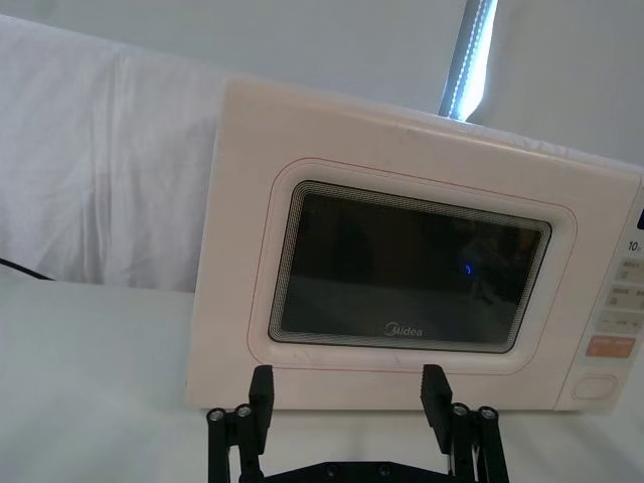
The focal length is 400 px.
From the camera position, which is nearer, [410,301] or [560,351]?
[410,301]

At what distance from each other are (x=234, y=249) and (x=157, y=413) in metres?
0.154

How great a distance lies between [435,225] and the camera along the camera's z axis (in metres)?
0.308

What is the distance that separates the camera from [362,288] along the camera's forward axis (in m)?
0.310

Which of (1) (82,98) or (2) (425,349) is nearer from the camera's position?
(2) (425,349)

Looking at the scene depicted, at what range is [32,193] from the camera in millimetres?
520

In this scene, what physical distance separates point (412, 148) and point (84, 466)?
0.988 ft

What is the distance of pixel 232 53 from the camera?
75.8 centimetres

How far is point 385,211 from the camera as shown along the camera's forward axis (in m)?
0.293

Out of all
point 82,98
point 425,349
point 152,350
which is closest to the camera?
point 425,349

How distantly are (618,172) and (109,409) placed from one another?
0.457 meters

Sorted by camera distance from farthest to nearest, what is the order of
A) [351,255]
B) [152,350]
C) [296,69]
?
[296,69] > [152,350] > [351,255]

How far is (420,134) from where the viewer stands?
27.6cm

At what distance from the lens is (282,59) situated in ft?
2.576

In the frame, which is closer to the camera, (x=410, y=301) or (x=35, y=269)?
(x=410, y=301)

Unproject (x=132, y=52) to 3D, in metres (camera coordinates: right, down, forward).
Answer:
(-0.250, -0.244, 0.512)

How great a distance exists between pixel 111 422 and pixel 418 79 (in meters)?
0.826

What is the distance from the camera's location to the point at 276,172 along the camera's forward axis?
0.843 feet

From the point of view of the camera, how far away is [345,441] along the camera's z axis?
12.37 inches

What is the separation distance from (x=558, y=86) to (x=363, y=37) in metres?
0.478

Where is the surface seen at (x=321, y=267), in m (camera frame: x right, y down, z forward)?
(-0.003, 0.019, 0.294)

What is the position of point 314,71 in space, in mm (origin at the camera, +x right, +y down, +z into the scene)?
(-23, -343, 806)

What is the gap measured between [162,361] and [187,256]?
237mm
